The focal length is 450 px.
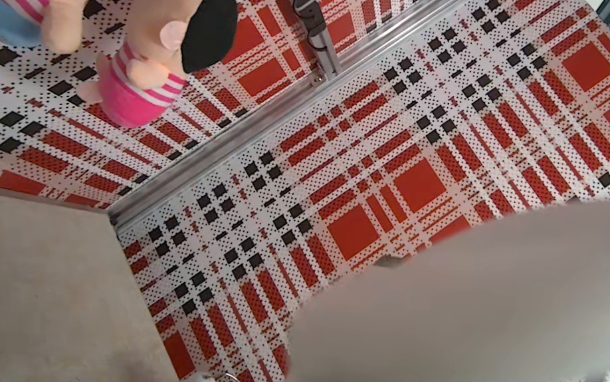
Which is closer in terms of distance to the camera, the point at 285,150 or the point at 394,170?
the point at 394,170

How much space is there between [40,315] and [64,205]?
0.722 feet

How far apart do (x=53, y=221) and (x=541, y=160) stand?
76.8 cm

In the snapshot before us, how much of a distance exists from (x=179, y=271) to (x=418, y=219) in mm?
441

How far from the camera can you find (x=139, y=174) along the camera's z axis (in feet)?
2.776

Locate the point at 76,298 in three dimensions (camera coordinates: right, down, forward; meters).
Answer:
(-0.288, 0.126, 0.650)

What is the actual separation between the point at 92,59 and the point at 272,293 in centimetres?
44.5

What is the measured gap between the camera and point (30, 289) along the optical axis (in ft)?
1.939

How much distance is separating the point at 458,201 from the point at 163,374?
528 millimetres

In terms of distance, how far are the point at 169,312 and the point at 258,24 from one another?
0.500m

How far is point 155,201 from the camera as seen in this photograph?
2.882 feet

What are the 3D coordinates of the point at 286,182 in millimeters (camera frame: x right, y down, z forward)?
(-26, -20, 846)

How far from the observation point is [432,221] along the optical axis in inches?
30.29

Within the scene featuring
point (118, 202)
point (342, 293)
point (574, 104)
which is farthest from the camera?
point (118, 202)

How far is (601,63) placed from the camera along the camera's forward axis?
737 mm

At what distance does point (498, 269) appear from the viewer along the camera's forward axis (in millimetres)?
58

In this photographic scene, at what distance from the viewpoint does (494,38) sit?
79.4 centimetres

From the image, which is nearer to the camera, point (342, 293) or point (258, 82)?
point (342, 293)

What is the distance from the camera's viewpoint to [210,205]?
0.874 metres

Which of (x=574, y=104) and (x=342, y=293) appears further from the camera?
(x=574, y=104)

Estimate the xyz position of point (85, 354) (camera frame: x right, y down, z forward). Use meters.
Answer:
(-0.258, 0.181, 0.611)

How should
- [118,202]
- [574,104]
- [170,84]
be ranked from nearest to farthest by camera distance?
[170,84], [574,104], [118,202]

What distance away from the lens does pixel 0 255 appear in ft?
1.896
